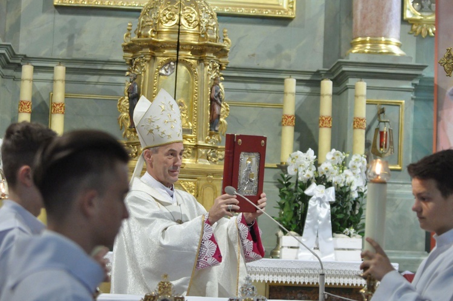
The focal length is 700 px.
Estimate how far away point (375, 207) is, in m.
2.270
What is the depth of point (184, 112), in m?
6.508
